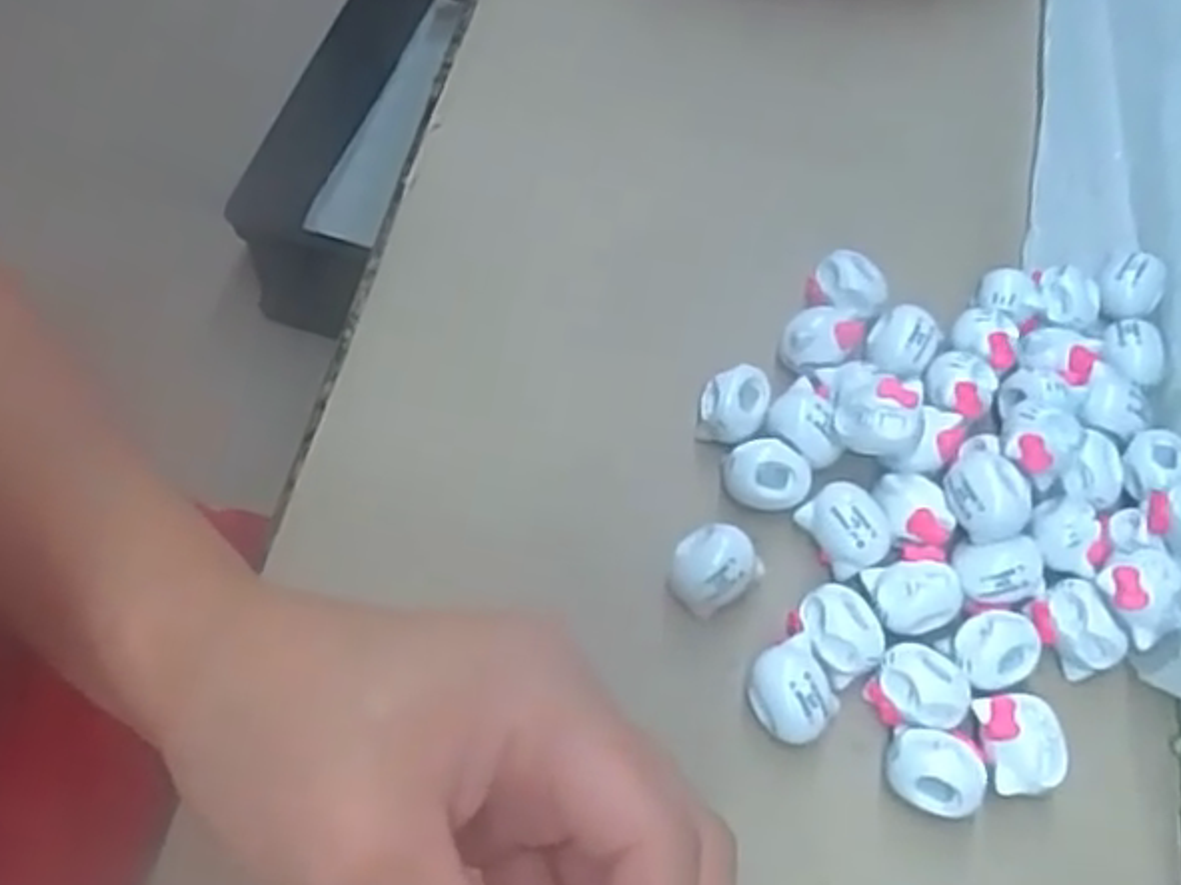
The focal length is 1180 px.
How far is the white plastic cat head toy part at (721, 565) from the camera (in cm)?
34.4
